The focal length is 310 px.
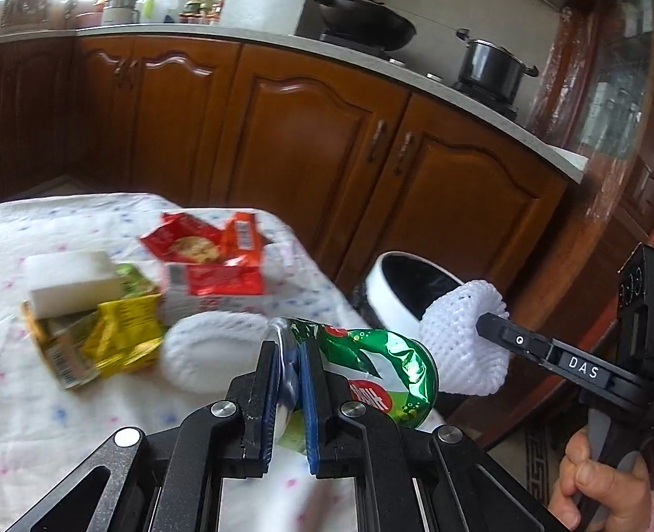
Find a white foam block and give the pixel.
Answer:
[71,281]

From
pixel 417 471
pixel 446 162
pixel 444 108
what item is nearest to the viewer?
pixel 417 471

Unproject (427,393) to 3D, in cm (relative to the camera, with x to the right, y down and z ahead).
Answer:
(4.4, 5.3, 12.2)

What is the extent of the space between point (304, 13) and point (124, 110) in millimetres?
715

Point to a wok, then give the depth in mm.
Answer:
(362, 25), 716 mm

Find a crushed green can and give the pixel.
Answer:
(378, 373)

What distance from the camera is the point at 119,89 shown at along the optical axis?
0.802 meters

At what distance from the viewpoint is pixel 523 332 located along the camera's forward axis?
0.629ft

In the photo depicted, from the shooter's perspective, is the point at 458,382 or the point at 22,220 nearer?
the point at 458,382

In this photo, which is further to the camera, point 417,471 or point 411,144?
point 411,144

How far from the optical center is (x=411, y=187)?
0.725 meters

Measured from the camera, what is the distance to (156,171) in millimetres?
923

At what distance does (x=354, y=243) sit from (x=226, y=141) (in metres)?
0.456

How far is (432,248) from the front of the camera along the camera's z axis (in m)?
0.778

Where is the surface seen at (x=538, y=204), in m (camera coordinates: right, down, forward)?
(0.522, -0.148, 0.633)

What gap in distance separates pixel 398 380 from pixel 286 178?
0.753 m

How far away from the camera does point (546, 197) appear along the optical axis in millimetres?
617

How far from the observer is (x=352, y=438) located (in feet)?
0.224

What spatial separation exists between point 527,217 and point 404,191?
0.323 metres

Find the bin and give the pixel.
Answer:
(395, 294)

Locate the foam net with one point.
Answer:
(459,337)

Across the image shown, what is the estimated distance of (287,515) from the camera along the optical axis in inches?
5.57
